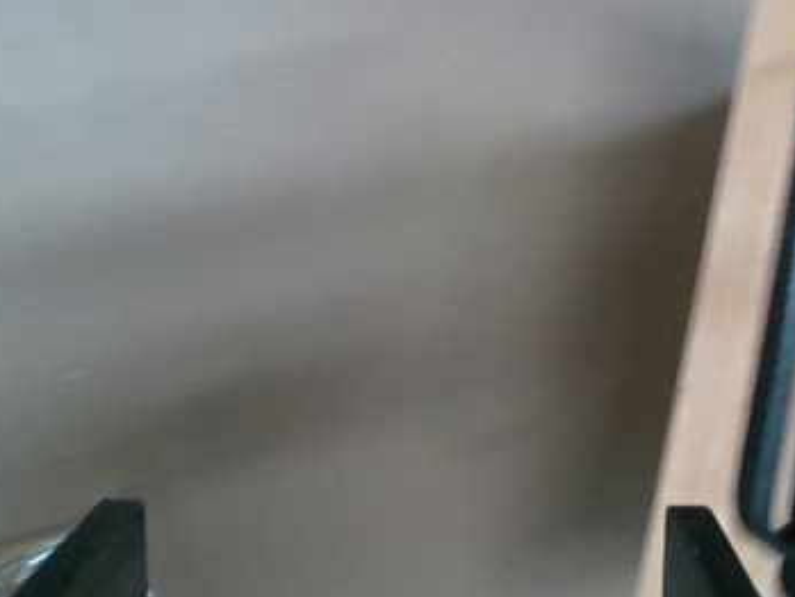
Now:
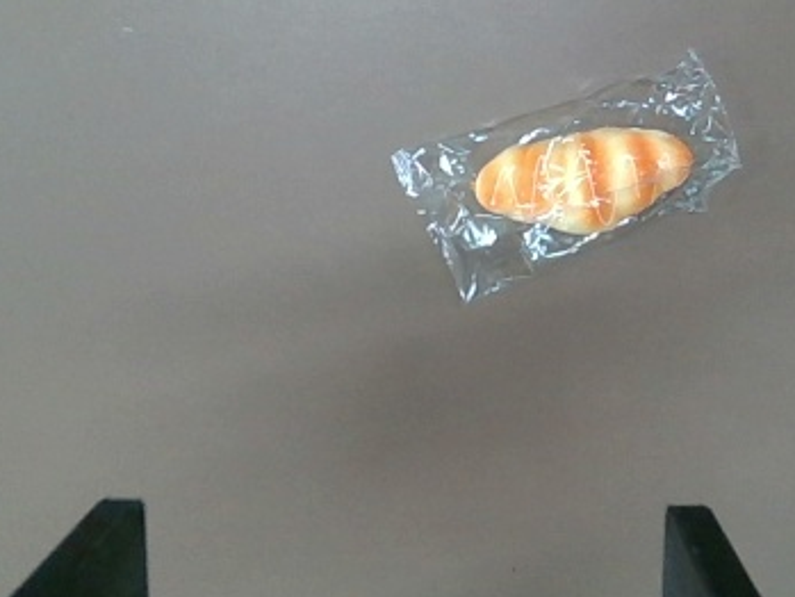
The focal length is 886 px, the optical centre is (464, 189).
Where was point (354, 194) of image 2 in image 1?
out of view
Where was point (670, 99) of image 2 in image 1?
hidden
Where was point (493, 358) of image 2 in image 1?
out of view
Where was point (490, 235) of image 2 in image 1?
out of view
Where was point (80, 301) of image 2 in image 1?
out of view
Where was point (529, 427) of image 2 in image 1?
out of view
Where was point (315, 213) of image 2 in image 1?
out of view
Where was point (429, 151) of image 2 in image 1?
out of view
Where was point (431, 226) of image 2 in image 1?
out of view
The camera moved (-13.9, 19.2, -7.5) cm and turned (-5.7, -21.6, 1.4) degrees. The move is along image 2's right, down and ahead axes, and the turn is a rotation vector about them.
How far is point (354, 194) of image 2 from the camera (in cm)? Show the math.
Match in image 1: out of view, so can't triangulate
Estimated depth ≈ 56.6 cm
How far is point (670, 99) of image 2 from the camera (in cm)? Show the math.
Match in image 1: hidden, so can't triangulate
Estimated depth ≈ 55.5 cm
